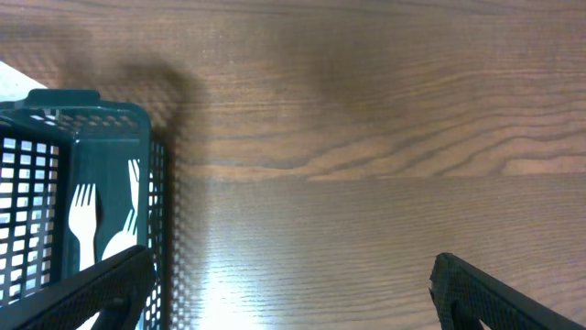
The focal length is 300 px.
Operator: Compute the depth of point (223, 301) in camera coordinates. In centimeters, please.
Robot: It's about 30.8 cm away.
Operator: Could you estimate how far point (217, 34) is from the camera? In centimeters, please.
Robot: Approximately 33.4 cm.
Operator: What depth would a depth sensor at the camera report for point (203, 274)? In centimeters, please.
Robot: It's 31.0 cm away.
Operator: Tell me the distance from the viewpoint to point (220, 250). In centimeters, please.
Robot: Roughly 31.3 cm from the viewpoint.
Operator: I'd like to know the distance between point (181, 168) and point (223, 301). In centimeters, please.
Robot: Just about 14.6 cm.
